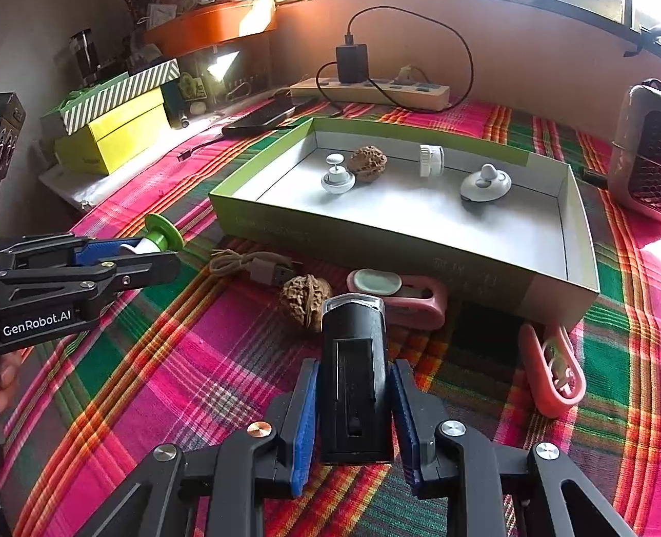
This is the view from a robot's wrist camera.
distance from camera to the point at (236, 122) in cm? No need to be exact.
The depth is 40 cm.
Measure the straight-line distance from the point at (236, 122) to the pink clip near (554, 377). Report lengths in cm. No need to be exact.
It comes to 45 cm.
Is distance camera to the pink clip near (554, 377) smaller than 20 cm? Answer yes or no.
yes
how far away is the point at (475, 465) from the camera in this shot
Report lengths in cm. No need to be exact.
Close to 6 cm.
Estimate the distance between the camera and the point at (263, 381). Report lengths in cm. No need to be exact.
Looks like 14 cm.
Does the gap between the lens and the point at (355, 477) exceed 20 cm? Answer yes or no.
no
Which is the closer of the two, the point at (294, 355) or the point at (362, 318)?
The point at (362, 318) is in front.
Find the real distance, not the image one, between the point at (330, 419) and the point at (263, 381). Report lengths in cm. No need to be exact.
Just about 6 cm.
